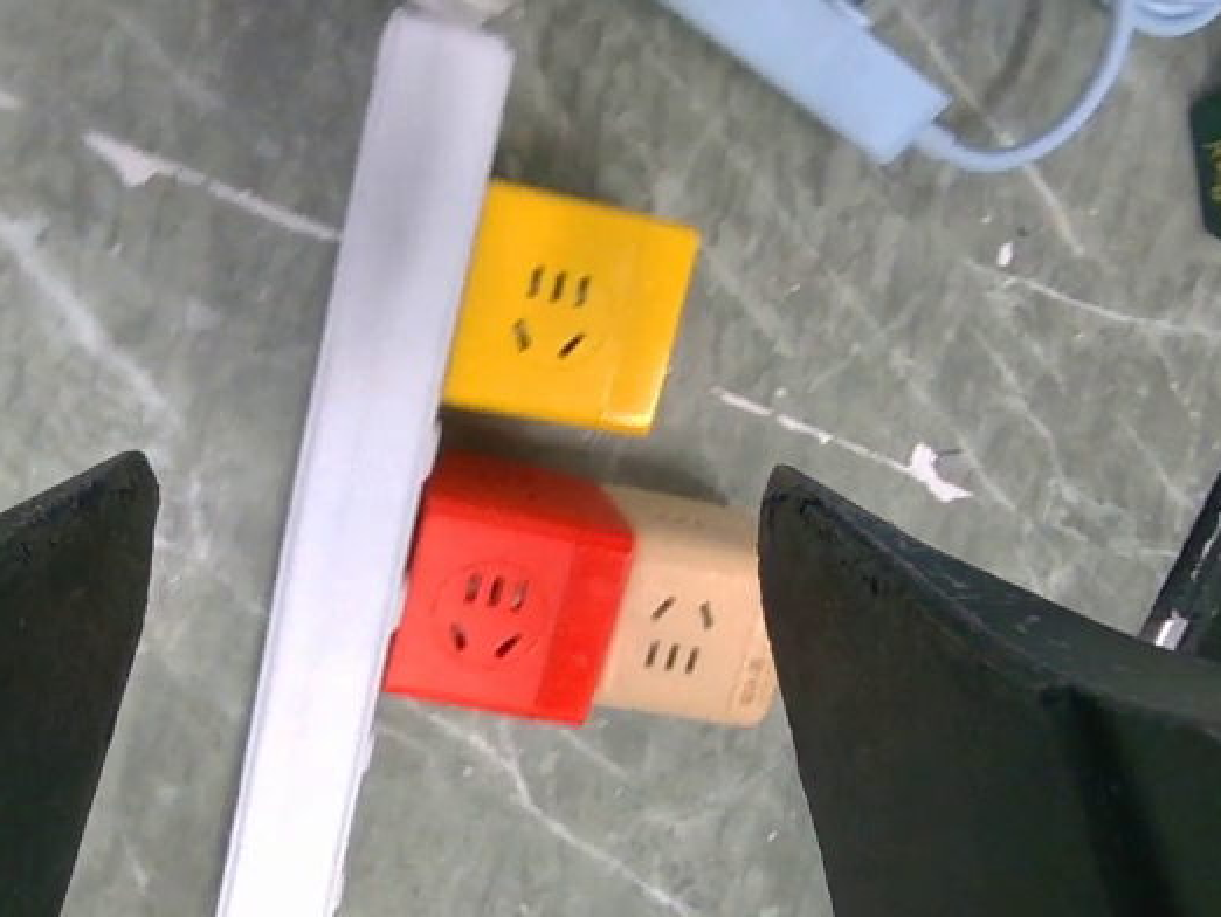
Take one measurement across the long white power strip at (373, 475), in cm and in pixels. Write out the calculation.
Physical span ≈ 2.9 cm
Endpoints: (301, 461), (420, 485)
Span in pixels = √((420 - 301)² + (485 - 461)²) = 121 px
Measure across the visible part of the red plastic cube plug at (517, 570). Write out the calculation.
Physical span ≈ 7.1 cm
Endpoints: (488, 708), (540, 468)
Span in pixels = √((540 - 488)² + (708 - 468)²) = 246 px
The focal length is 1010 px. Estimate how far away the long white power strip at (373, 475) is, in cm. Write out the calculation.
Depth = focal length × physical span / span in pixels = 1010 × 2.9 / 121 = 24.2 cm
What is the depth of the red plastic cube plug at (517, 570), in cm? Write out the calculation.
Depth = focal length × physical span / span in pixels = 1010 × 7.1 / 246 = 29.2 cm
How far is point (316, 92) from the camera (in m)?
0.30
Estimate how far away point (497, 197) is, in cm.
25.5
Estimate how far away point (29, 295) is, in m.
0.29
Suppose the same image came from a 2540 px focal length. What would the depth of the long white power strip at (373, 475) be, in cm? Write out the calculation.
Depth = focal length × physical span / span in pixels = 2540 × 2.9 / 121 = 60.9 cm
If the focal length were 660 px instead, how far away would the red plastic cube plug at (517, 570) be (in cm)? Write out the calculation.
Depth = focal length × physical span / span in pixels = 660 × 7.1 / 246 = 19.0 cm
